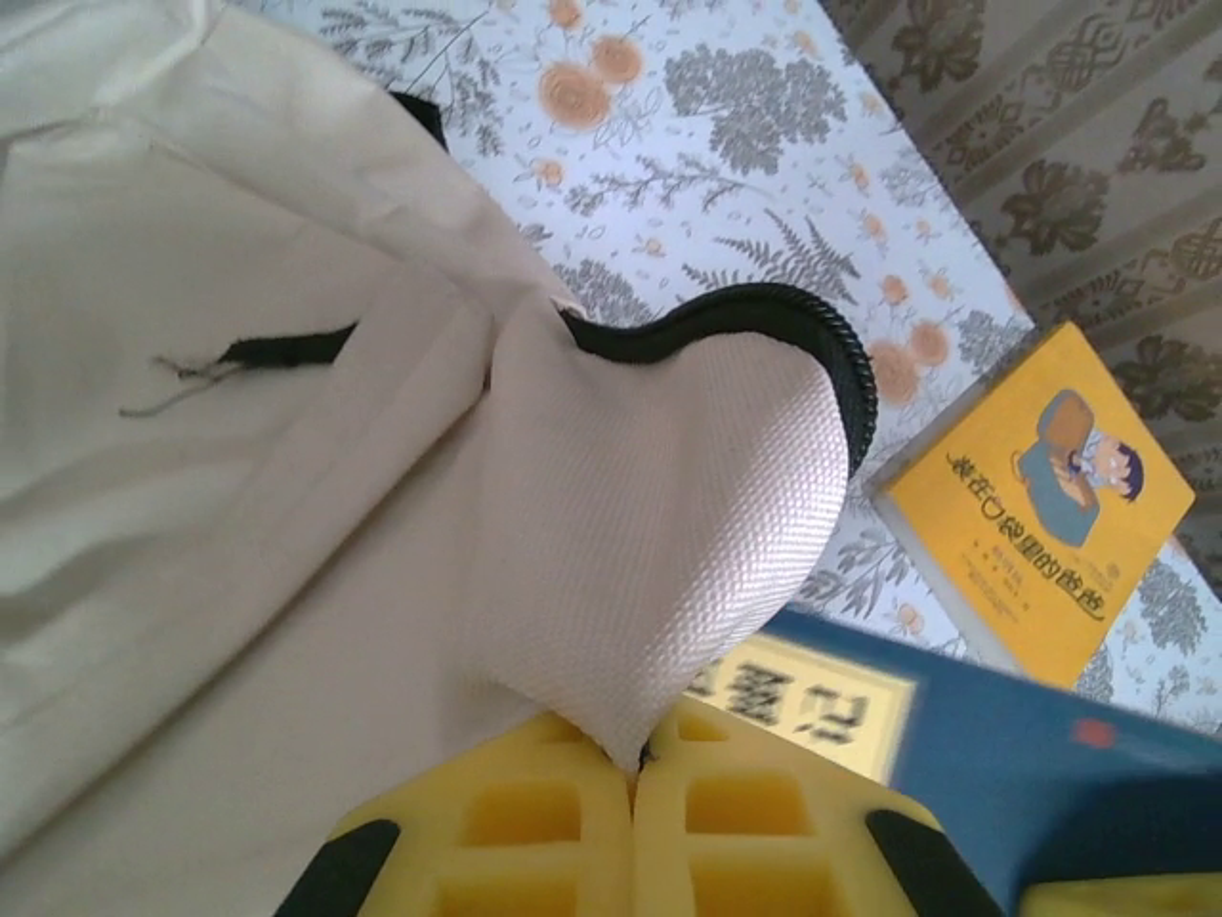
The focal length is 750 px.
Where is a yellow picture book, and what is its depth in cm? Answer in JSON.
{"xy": [1037, 511], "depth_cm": 43.0}
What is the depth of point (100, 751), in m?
0.232
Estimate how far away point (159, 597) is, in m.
0.249
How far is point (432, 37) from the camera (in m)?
0.380
